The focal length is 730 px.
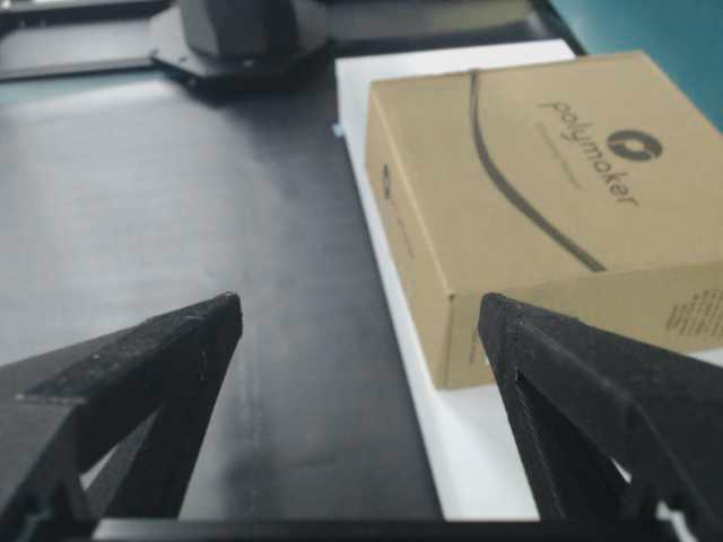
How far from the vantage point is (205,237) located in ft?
1.817

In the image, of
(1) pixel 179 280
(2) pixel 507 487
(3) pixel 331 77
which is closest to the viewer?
(2) pixel 507 487

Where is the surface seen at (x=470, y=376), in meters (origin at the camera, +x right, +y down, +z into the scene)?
(0.064, 0.053, 0.413)

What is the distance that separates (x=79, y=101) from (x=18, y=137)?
7.1cm

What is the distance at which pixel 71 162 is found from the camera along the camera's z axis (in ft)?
2.069

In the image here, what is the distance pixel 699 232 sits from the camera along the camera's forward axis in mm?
392

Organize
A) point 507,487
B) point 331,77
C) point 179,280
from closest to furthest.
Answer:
point 507,487, point 179,280, point 331,77

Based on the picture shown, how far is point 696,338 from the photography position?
1.377 feet

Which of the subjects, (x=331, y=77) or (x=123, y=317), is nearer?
(x=123, y=317)

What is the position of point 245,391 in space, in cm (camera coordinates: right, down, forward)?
(-6.9, 6.8, 45.4)

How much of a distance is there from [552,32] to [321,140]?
1.010ft

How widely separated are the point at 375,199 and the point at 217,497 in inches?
9.64

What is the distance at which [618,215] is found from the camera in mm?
404

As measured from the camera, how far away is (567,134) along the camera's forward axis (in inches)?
18.22

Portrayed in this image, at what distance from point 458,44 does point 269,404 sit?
47.7 cm

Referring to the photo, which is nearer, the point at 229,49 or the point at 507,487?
the point at 507,487

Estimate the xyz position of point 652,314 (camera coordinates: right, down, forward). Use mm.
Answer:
(161, 18, 399)

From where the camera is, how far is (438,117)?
1.578 feet

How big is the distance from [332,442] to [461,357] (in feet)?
0.300

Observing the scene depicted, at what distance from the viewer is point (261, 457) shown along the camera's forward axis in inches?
16.57

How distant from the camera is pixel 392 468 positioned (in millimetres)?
412

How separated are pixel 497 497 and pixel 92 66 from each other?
0.601 meters

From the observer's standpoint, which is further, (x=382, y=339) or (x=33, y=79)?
(x=33, y=79)
